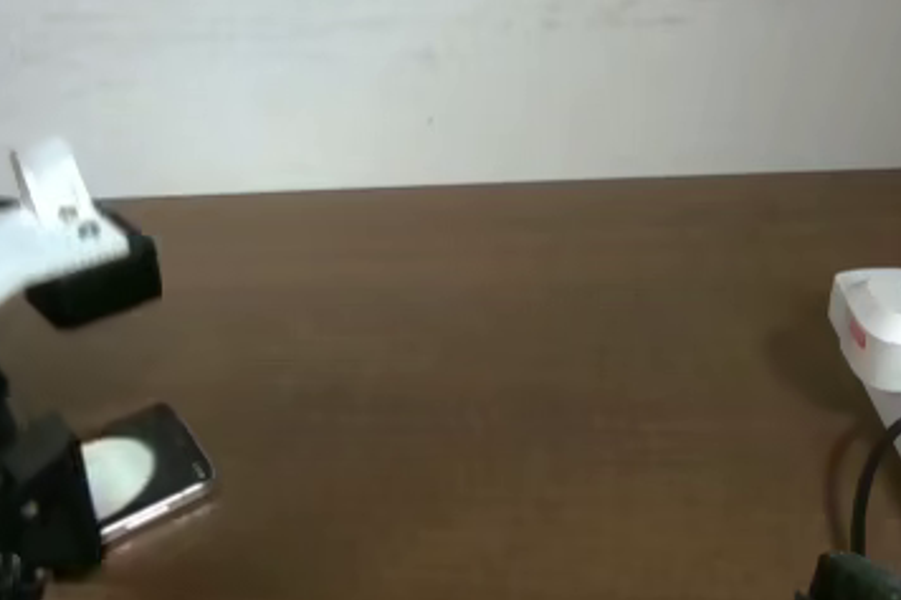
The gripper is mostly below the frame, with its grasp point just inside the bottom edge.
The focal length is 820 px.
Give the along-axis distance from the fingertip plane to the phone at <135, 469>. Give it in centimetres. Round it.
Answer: ~23 centimeters
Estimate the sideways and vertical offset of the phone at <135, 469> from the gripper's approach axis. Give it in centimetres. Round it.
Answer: Left: 13 centimeters; down: 16 centimeters
